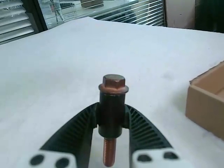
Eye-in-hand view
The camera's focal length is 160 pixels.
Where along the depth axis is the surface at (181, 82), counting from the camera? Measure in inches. Around 8.9 in.
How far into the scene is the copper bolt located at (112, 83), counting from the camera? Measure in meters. 0.106 m or so.
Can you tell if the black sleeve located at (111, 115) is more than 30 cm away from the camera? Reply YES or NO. NO
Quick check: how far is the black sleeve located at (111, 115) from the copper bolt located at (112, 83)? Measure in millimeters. Roughly 23 mm.
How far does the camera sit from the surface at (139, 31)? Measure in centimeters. Looks like 43.6 cm.
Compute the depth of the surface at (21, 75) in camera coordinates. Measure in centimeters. Close to 30.4 cm.
